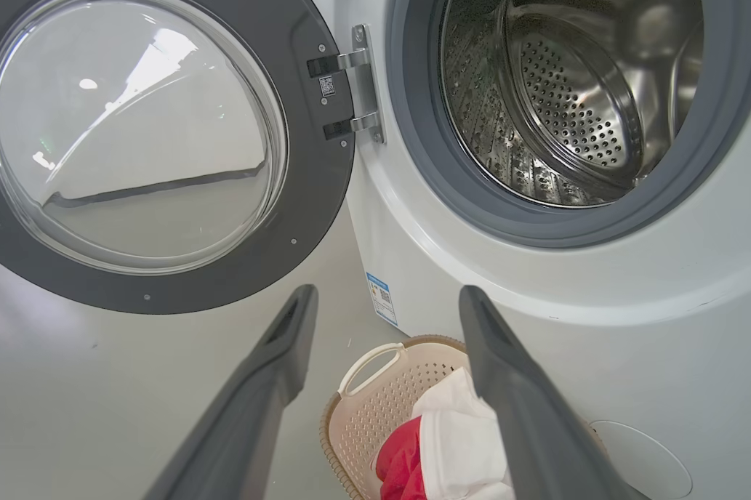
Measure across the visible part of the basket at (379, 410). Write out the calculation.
Actual size ≈ 21.9 cm
Opposite edges: (336, 475), (429, 335)
Size in pixels = √((429 − 336)² + (475 − 335)²) = 168 px
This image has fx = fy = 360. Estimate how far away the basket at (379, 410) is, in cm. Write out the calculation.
Depth = focal length × actual size ÷ size in pixels = 360 × 21.9 ÷ 168 = 46.9 cm
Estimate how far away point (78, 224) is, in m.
0.390
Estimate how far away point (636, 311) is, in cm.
31.5
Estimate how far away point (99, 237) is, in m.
0.408
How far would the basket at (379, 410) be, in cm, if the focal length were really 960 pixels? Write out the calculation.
Depth = focal length × actual size ÷ size in pixels = 960 × 21.9 ÷ 168 = 125.1 cm
